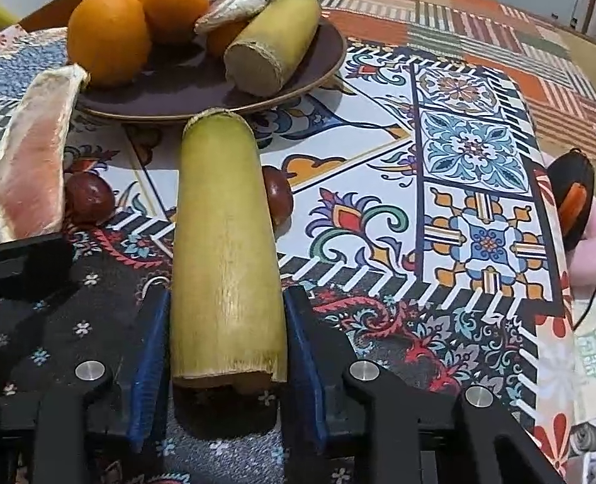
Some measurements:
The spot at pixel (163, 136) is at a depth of 20 centimeters.
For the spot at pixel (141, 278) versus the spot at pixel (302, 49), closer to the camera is the spot at pixel (141, 278).
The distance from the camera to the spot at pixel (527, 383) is 12 centimeters.
